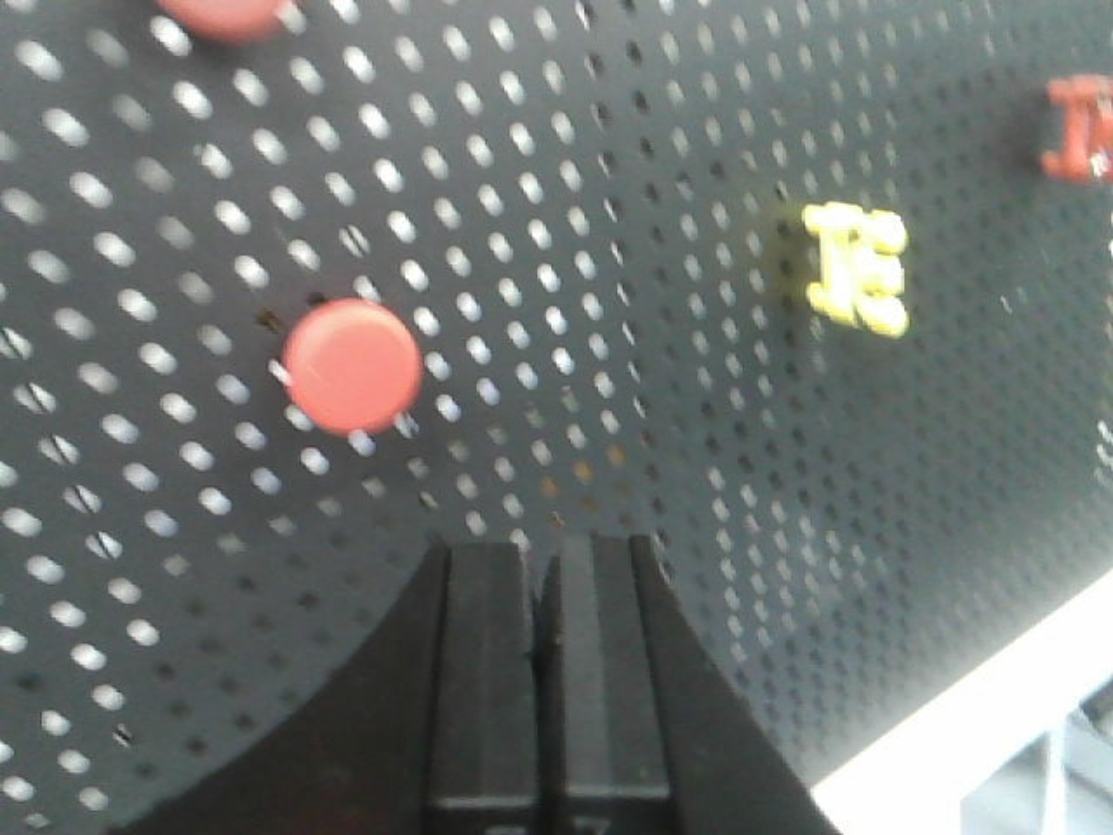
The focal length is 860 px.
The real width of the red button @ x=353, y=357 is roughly 1.6 inches.
